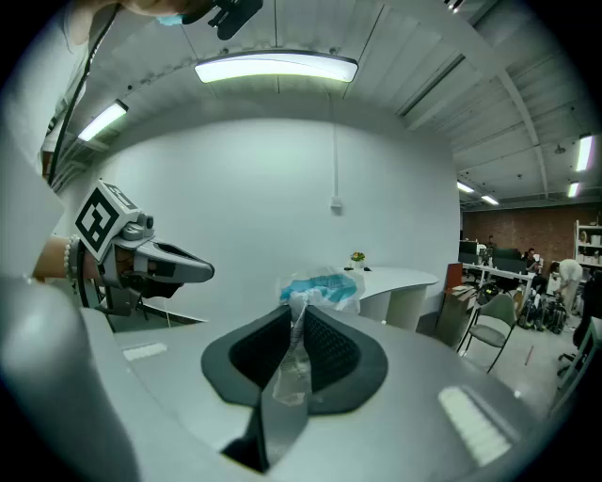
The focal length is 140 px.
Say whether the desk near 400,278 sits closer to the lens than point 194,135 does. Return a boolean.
true
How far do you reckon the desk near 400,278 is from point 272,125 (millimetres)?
Estimated: 1706 millimetres.
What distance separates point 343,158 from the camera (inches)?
Point 343,158 sits about 46.5 inches away.
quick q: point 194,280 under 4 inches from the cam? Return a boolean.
false
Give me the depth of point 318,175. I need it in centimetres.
I'd estimate 118.1 centimetres.
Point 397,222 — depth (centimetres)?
The camera is 123.5 centimetres from point 397,222.
